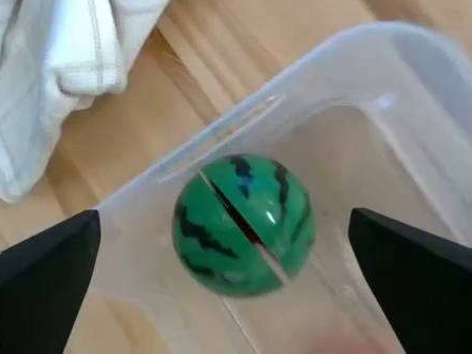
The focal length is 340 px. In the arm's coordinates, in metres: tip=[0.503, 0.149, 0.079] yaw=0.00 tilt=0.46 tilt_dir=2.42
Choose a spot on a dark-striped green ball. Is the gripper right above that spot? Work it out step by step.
Dark-striped green ball: at (245, 225)
Where the gripper would land: (242, 214)
Offset right in the image ≈ 0.002 m
Offset up in the image ≈ -0.004 m
Image right, in the arm's axes = (cos(yaw), sin(yaw)) = (cos(0.00), sin(0.00)) = (1.000, 0.000)
Image up, in the arm's axes = (-sin(yaw), cos(yaw)) = (0.000, 1.000)
Move = offset right × image right + offset up × image up = 0.002 × (1.000, 0.000) + (-0.004) × (0.000, 1.000) = (0.002, -0.004) m
Target = tip + move = (0.503, 0.149) + (0.002, -0.004) = (0.505, 0.145) m
Distance to move = √(0.002² + (-0.004)²) = 0.004 m
Lined up (within 0.02 m)? 0.004 < 0.02, so yes
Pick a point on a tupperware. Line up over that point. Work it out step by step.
Tupperware: at (401, 70)
Where the gripper would land: (242, 214)
Offset right in the image ≈ 0.062 m
Offset up in the image ≈ 0.062 m
Image right, in the arm's axes = (cos(yaw), sin(yaw)) = (cos(0.00), sin(0.00)) = (1.000, 0.000)
Image up, in the arm's axes = (-sin(yaw), cos(yaw)) = (0.000, 1.000)
Move = offset right × image right + offset up × image up = 0.062 × (1.000, 0.000) + 0.062 × (0.000, 1.000) = (0.062, 0.062) m
Target = tip + move = (0.503, 0.149) + (0.062, 0.062) = (0.565, 0.211) m
Distance to move = √(0.062² + 0.062²) = 0.088 m
Lined up before moving (within 0.02 m)? 0.088 ≥ 0.02, so no
